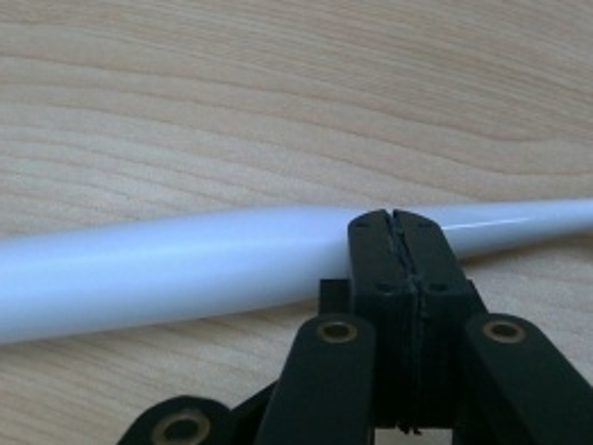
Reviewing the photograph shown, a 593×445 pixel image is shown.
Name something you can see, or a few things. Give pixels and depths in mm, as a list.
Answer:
- white toothbrush (148, 266): 118 mm

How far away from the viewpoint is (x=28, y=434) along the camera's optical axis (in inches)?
4.91

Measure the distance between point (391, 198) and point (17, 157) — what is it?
0.110 metres

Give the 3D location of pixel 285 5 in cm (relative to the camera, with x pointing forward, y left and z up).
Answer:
(15.8, 0.3, 6.9)

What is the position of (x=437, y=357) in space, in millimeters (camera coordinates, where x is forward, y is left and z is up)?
(74, -22, -21)

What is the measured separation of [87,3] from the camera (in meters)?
0.170

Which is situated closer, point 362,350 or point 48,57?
point 362,350

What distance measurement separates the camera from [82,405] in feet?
0.410

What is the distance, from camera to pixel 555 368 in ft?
0.196

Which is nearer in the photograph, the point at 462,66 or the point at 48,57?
the point at 462,66

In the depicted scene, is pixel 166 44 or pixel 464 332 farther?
pixel 166 44

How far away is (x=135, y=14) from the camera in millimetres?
166

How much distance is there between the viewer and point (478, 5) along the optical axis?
147mm

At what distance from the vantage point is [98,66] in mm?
160

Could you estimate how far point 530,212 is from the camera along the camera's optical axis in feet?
0.360

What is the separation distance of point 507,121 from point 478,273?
4.6 cm

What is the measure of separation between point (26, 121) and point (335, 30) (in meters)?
0.098

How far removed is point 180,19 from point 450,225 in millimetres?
116
